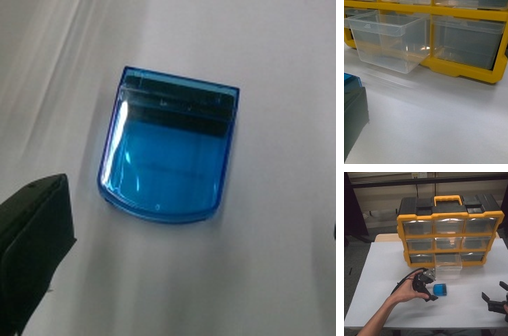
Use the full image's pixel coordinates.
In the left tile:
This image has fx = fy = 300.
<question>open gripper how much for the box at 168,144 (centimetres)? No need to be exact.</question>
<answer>5</answer>
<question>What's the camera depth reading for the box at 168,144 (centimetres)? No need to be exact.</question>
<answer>13</answer>
